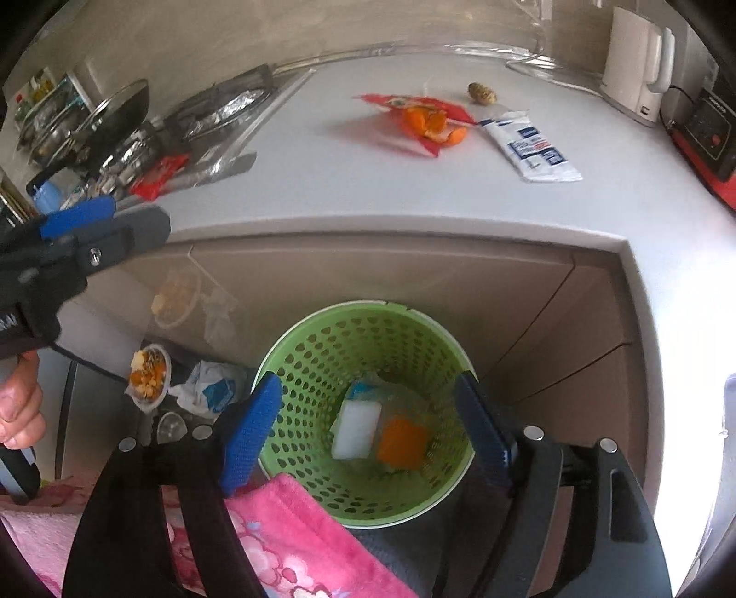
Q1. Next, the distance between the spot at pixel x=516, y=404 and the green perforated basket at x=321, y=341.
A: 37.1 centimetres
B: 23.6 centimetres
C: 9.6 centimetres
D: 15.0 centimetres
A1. A

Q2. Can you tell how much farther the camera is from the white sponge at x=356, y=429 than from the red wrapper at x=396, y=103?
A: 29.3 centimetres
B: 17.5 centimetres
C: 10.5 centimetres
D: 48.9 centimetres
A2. B

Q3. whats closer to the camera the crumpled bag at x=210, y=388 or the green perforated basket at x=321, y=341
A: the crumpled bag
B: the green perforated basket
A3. B

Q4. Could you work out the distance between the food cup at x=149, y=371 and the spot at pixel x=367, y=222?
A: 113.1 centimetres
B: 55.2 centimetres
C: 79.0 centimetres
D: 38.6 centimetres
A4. A

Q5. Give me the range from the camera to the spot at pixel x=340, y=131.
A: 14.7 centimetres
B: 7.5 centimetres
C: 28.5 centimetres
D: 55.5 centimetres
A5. C

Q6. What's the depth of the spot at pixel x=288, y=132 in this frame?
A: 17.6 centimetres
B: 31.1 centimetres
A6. B

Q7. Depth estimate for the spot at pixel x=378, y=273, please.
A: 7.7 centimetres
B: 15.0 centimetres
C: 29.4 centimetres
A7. C

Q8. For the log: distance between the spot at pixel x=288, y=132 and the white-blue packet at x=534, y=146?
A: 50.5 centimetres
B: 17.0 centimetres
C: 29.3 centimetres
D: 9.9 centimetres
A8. C

